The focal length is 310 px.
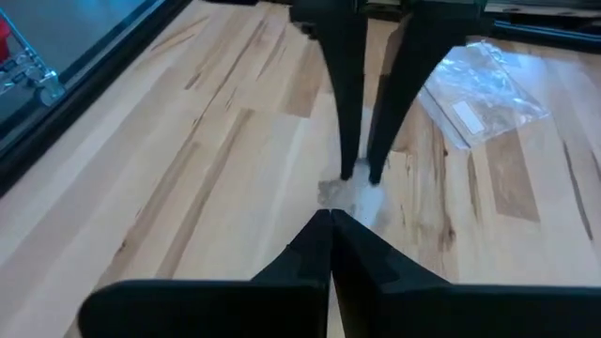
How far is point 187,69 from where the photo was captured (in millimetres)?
436

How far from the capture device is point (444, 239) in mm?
294

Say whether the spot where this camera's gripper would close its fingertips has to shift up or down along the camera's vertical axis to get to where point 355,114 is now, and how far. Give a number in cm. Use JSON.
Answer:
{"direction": "up", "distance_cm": 4.5}

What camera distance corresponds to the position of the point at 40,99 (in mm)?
1423

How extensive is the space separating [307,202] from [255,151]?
0.09 meters

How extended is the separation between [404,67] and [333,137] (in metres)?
0.25

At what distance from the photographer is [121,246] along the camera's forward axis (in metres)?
0.28

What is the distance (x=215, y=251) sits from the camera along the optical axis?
0.28 metres

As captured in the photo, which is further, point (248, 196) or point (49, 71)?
point (49, 71)

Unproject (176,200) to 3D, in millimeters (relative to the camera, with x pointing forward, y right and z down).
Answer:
(309, -130, 29)

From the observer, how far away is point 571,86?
44.5cm

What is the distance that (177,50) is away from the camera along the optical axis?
1.518 ft

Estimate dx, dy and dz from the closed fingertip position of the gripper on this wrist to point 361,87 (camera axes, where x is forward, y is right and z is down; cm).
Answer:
(2.1, 1.5, -5.5)

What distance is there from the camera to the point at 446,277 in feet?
0.89

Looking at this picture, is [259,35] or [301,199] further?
[259,35]

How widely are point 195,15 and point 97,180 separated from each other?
0.35 m

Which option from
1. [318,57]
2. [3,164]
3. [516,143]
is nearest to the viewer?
[3,164]

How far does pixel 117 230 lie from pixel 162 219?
4.1cm

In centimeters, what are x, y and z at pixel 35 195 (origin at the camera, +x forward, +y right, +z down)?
(30.6, -27.3, 2.5)

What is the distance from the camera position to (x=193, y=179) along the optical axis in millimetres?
325

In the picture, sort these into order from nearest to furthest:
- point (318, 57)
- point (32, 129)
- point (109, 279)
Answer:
1. point (109, 279)
2. point (32, 129)
3. point (318, 57)

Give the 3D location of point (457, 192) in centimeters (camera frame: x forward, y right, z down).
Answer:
(32.7, 16.7, 2.3)

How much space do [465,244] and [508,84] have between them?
0.29m

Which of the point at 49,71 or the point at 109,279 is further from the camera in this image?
the point at 49,71

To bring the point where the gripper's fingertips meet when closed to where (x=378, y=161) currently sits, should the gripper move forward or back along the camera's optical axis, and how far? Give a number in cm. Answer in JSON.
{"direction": "forward", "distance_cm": 3.5}

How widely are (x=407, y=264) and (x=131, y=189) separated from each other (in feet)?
1.05

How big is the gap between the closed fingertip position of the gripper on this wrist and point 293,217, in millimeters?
196
